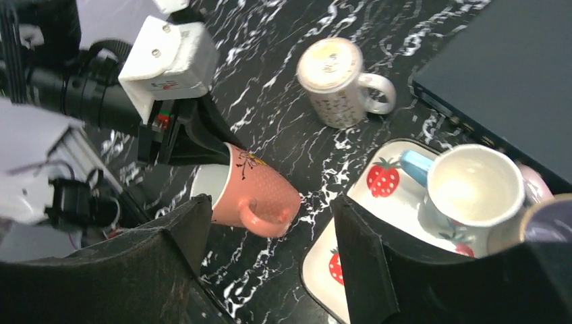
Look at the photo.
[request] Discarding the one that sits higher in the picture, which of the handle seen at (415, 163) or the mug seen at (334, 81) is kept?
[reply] the handle
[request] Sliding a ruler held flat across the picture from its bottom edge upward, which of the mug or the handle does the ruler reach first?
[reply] the handle
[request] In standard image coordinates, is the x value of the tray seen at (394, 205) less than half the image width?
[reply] no
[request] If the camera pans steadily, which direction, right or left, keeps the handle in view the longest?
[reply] right
